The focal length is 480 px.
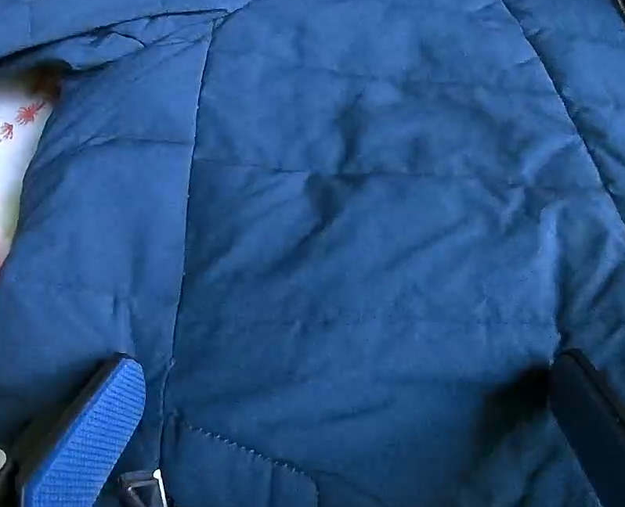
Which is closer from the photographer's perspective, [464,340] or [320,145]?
[464,340]

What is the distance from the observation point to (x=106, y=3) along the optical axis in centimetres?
14.7

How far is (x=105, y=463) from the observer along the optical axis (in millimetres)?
85

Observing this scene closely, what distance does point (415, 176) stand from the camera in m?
0.133

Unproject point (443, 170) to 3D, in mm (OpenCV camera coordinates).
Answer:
(38, -24, 134)

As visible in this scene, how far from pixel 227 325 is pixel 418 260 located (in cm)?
5.0

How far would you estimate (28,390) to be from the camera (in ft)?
0.302

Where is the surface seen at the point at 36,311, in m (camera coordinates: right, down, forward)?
(-0.068, 0.015, 0.104)

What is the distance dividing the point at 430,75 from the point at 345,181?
5.7 cm

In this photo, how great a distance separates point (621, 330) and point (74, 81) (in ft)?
0.631

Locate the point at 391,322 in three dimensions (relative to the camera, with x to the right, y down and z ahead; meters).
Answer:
(0.019, 0.017, 0.113)

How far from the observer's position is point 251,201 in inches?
5.05

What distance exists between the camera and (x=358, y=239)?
0.123m

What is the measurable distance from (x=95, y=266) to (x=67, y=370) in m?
0.029

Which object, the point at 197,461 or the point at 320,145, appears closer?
the point at 197,461

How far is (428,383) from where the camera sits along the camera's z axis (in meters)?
0.107

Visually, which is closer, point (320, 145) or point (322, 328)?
point (322, 328)

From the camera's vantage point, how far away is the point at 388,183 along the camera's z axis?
0.431ft

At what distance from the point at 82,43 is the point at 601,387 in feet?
0.611

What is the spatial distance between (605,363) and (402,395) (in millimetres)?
56

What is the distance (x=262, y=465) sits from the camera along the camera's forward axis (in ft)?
0.324
